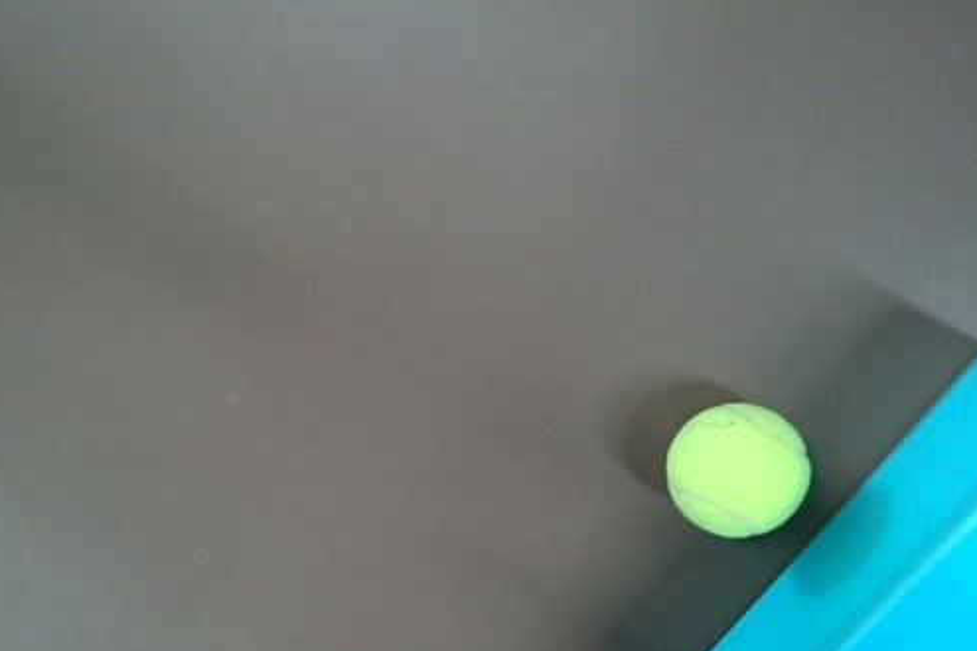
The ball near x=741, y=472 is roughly 0.067 metres across.
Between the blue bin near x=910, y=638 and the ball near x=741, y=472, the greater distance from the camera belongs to the blue bin.
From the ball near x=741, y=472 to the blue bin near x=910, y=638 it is 0.165 metres.
